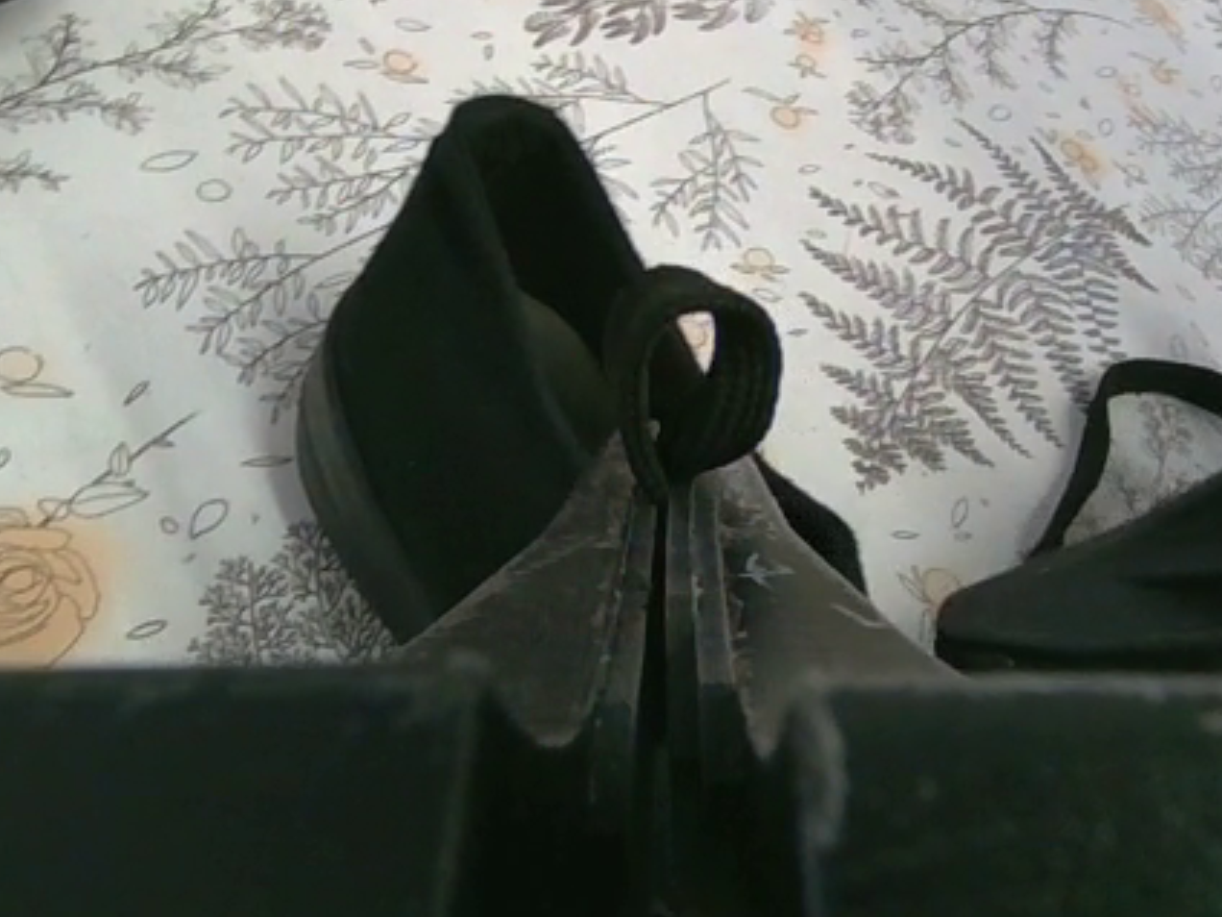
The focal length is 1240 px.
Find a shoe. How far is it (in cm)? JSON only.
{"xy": [459, 405], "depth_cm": 18.9}
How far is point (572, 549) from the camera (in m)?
0.101
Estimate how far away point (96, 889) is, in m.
0.030
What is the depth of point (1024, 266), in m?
0.350
